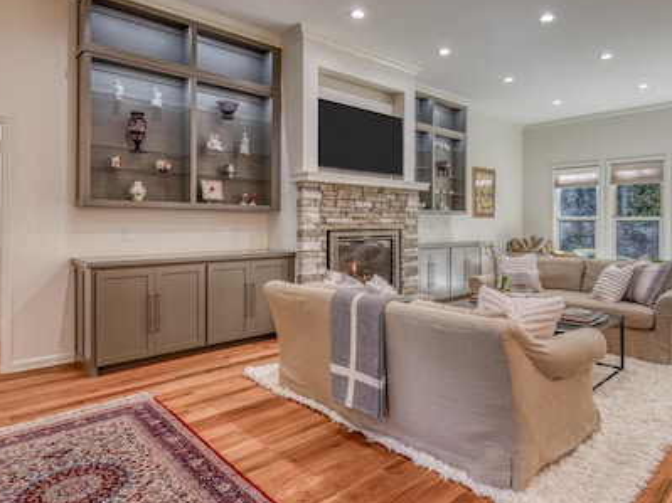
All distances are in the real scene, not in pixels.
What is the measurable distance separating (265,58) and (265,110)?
0.54 meters

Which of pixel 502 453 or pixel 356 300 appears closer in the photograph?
pixel 502 453

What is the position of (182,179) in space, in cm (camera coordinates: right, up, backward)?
(-140, 69, -440)

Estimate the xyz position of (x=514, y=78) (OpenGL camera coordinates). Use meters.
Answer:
(2.30, 2.23, -5.57)

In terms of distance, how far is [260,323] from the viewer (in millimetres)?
4506

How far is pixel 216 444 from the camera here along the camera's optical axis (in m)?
2.58

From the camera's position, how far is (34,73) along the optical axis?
3.70m

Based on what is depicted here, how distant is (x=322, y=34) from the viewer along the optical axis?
448cm

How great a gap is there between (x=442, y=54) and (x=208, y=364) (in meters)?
3.91

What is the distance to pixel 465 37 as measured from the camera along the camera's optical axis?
14.4ft

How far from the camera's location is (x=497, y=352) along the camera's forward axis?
1.88 meters

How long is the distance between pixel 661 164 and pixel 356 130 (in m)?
5.04

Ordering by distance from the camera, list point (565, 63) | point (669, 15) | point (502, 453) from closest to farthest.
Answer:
point (502, 453)
point (669, 15)
point (565, 63)

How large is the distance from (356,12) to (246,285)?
2657 mm

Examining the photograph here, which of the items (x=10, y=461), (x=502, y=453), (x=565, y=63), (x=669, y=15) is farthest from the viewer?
(x=565, y=63)

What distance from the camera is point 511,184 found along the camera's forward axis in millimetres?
7949

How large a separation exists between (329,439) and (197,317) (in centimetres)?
194

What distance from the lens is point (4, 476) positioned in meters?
2.32

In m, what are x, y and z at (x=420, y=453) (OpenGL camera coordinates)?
(0.43, -0.98, -2.33)

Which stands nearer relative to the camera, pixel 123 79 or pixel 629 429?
pixel 629 429

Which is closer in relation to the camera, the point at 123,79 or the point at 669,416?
the point at 669,416

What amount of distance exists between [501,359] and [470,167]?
5667 mm

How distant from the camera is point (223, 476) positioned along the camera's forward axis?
2.26 metres
